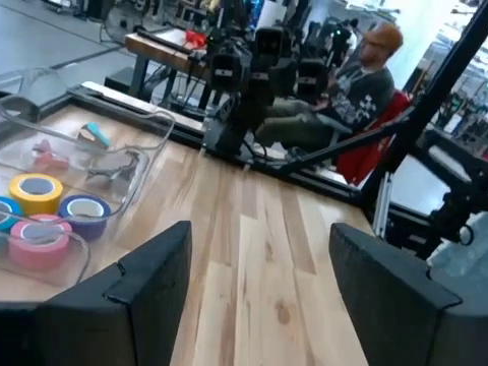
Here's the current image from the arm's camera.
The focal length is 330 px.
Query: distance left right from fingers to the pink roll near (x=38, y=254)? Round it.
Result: Close to 0.22 metres to the left.
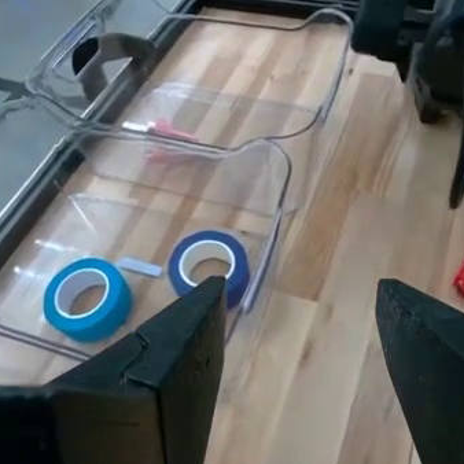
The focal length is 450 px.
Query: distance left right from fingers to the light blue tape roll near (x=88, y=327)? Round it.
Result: Close to 0.14 metres to the left.
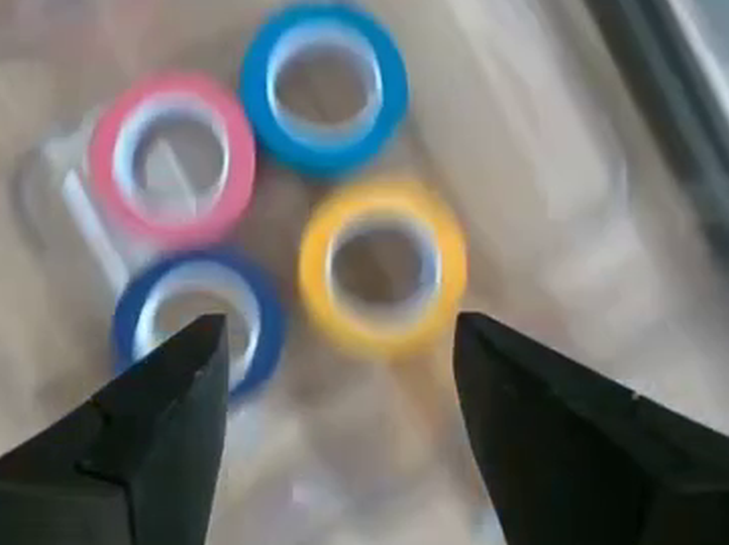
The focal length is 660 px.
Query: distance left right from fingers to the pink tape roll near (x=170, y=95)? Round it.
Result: Close to 0.05 metres to the left.
